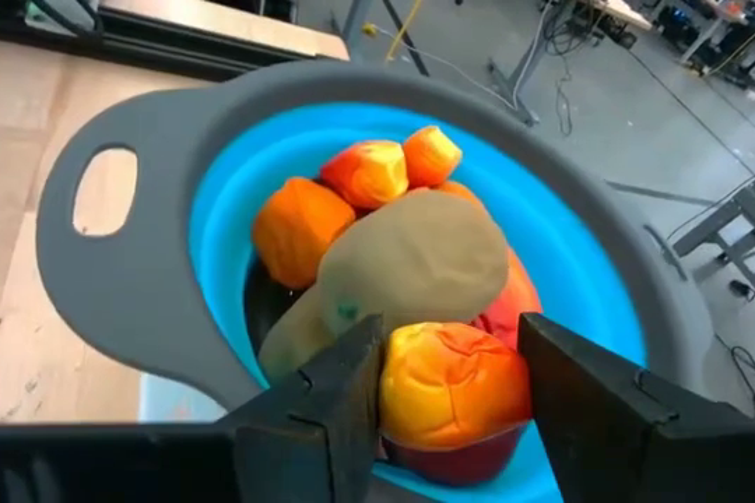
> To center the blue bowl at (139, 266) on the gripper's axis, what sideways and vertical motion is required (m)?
0.073 metres left and 0.016 metres up should do it.
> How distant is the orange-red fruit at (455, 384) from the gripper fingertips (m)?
About 0.021 metres straight-line.
